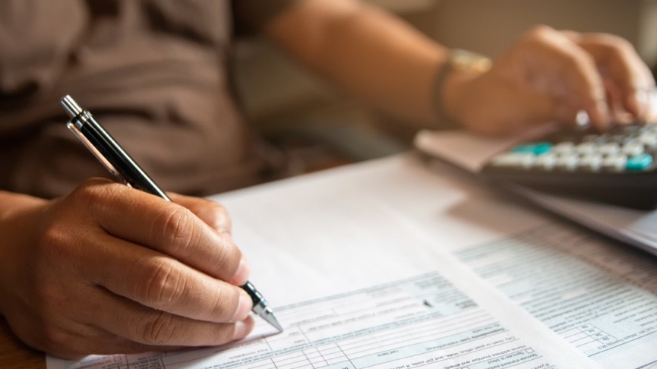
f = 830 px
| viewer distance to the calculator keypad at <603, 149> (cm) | 45 |
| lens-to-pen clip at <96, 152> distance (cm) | 35 |
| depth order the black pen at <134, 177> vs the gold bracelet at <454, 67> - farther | gold bracelet |
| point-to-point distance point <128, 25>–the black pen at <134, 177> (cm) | 28 |
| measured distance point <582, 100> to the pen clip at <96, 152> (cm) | 30 |
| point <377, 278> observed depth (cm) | 40 |
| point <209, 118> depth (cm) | 63 |
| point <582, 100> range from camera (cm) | 49 |
